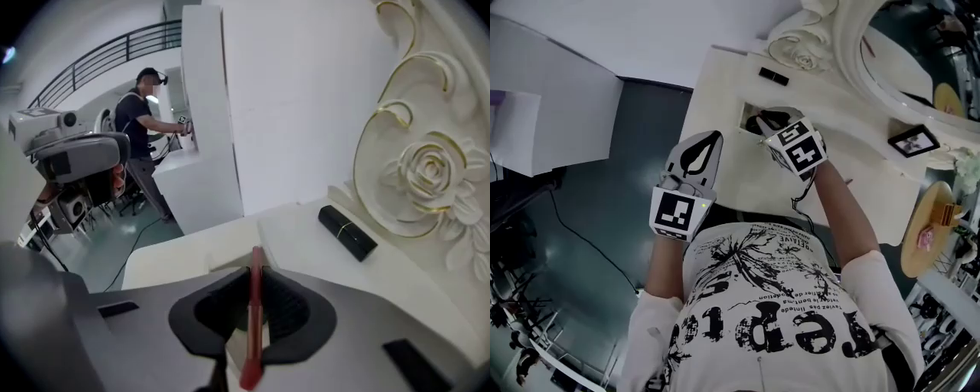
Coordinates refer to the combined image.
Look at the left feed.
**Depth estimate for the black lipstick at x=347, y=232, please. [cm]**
approximately 10.8 centimeters

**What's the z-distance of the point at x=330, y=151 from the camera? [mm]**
approximately 211 millimeters

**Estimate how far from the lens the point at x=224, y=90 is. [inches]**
approximately 29.2 inches

